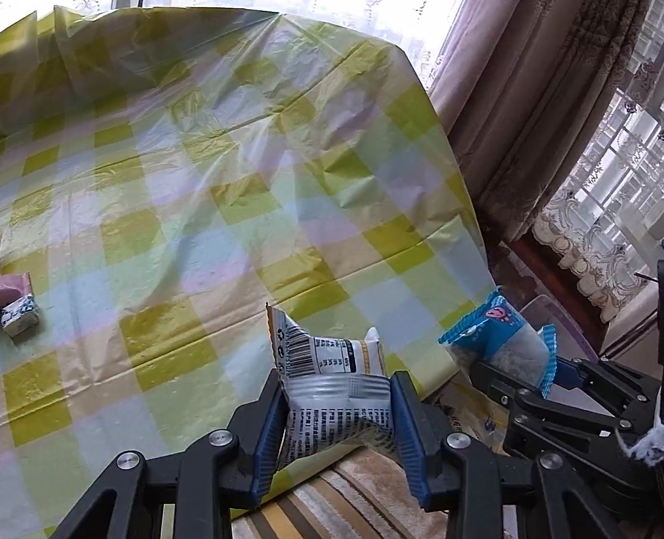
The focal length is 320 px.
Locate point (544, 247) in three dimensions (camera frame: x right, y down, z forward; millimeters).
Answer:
(1185, -147, 1512)

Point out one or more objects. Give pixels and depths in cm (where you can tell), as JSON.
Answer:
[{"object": "small wrapped snack", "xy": [21, 317]}, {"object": "striped cushion", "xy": [344, 519], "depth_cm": 12.6}]

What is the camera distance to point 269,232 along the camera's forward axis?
27.4 cm

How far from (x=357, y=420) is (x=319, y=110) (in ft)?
1.189

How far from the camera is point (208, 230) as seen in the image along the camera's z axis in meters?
0.260

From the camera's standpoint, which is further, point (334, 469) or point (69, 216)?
point (69, 216)

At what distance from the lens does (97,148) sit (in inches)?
12.04

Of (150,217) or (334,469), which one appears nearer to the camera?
(334,469)

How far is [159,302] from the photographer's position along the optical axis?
0.204 m

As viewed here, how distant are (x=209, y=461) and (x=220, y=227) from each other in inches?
9.00

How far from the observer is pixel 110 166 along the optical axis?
0.944 ft

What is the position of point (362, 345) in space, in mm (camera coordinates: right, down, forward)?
(11, 27, 113)

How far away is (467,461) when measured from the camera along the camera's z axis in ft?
0.204

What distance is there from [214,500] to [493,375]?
6.39 inches

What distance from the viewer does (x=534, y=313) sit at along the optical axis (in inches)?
15.77

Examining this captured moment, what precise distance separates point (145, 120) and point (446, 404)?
0.534 meters

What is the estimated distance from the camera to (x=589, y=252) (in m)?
1.262

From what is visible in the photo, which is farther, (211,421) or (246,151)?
(246,151)
